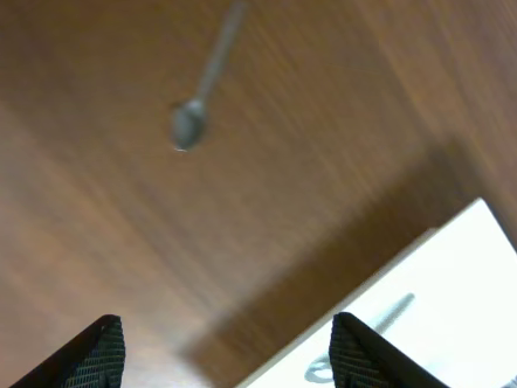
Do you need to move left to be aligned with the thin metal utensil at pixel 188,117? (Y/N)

Y

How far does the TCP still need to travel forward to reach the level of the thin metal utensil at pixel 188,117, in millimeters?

around 246 millimeters

